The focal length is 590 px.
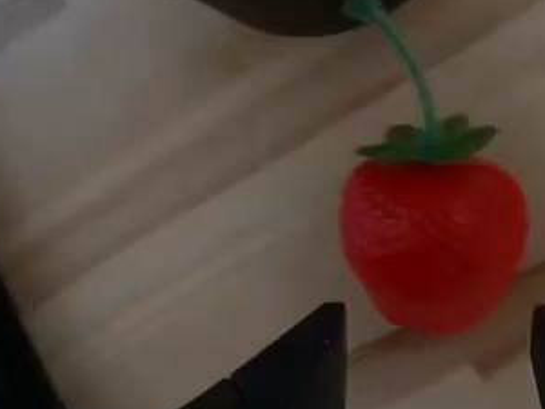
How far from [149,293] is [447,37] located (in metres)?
0.101

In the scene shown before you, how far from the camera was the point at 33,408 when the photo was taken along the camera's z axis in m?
0.161

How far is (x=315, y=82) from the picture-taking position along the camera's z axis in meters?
0.152

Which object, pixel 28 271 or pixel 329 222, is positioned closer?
pixel 329 222

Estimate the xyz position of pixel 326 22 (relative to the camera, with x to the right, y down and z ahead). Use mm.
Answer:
(13, -44, 144)

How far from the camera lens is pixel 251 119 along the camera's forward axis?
157 millimetres

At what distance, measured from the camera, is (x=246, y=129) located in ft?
0.515

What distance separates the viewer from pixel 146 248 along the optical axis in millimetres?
163

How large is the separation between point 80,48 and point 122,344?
8.2 cm

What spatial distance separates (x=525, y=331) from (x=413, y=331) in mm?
27

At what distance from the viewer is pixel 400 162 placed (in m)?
0.125

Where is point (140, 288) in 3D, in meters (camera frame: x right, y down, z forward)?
(-0.033, 0.022, 0.162)

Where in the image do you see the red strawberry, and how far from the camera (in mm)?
(435, 240), 114 mm

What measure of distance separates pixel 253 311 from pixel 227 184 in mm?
33

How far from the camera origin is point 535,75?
13.4cm

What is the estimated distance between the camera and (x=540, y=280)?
0.422 ft

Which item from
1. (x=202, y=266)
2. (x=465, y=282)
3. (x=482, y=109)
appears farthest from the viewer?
(x=202, y=266)

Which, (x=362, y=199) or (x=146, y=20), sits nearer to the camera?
(x=362, y=199)
